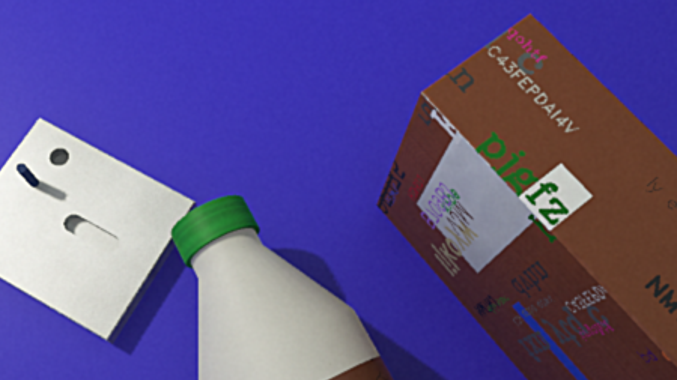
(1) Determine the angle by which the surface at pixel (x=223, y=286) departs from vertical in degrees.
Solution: 56
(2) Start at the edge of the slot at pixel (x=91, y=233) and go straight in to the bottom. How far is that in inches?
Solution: 0.2
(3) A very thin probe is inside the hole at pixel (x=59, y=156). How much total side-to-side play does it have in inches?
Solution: 0.3
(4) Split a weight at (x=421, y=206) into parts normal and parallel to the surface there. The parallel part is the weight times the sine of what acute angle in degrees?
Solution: 90
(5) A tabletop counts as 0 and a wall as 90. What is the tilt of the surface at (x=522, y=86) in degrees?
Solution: 0
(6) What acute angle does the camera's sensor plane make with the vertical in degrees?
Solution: 69
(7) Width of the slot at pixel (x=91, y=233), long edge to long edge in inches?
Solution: 0.3
